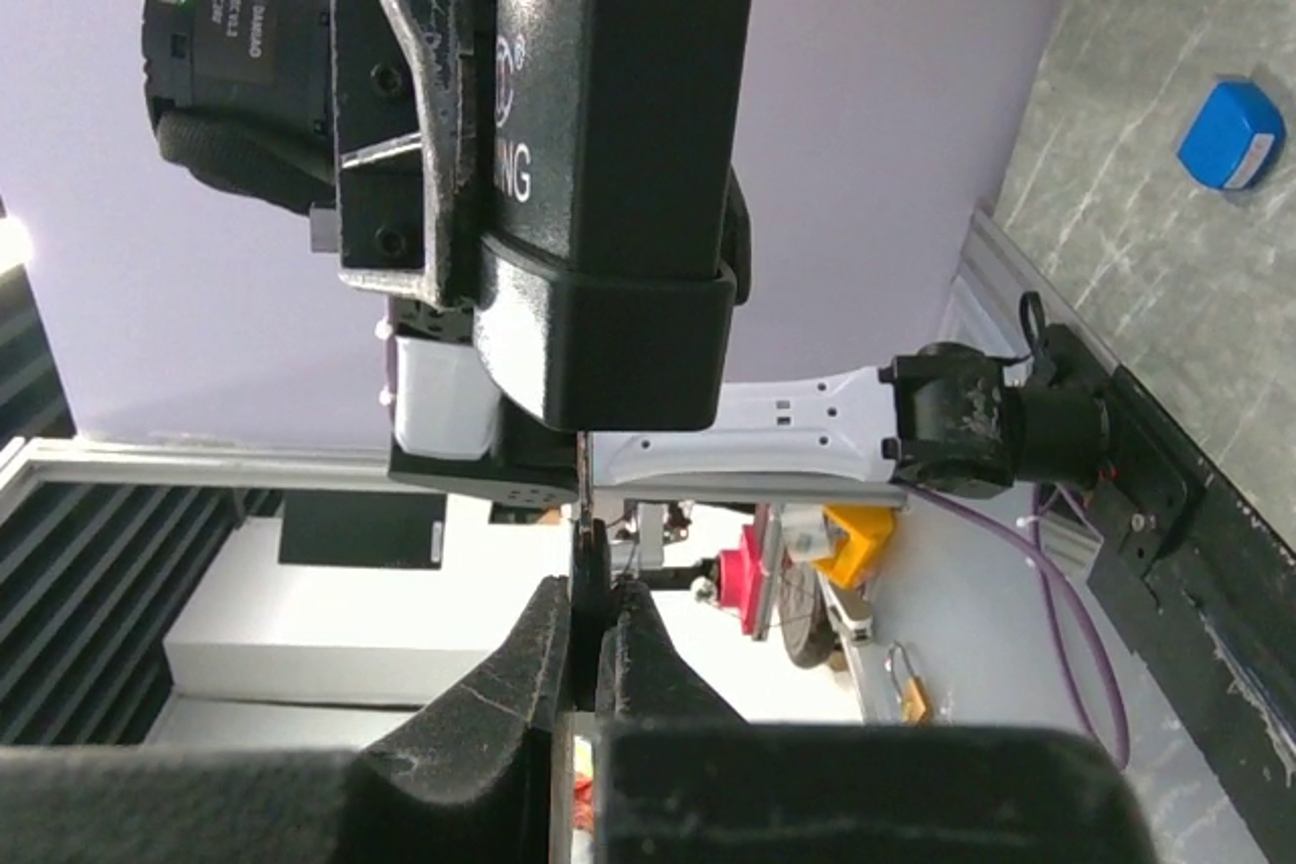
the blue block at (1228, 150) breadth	4.5 cm
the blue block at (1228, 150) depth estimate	44.1 cm
